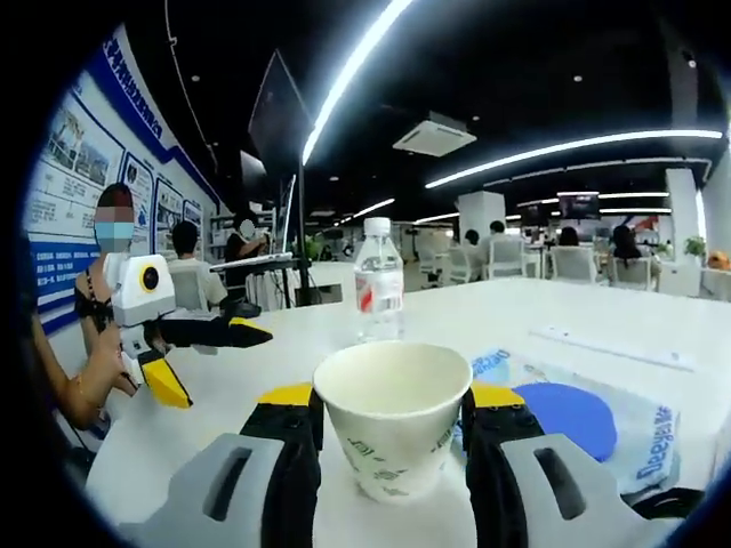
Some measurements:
Looking at this photo, what's the depth of the spot at pixel (491, 421)? A rough figure will do.
Roughly 7 centimeters.

Calculate the distance from the spot at pixel (467, 321) to the spot at pixel (384, 107). A rough figure will do.
Roughly 331 centimeters.

What's the range from the camera to the spot at pixel (296, 396)? A rough figure will do.
Roughly 9 centimeters.

what is distance of the spot at pixel (578, 206) to the camera
A rough figure will do.
Roughly 237 centimeters.

